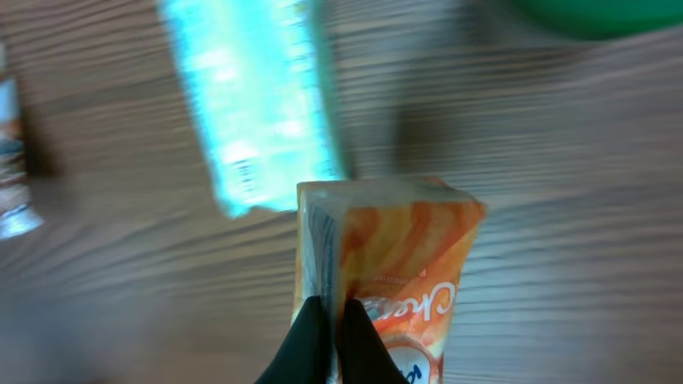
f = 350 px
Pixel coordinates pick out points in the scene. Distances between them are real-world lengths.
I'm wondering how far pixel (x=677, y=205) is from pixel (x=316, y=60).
178 millimeters
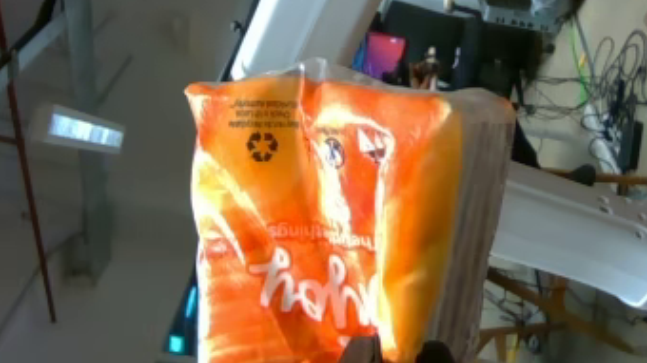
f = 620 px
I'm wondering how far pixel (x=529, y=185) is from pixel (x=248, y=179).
308 millimeters
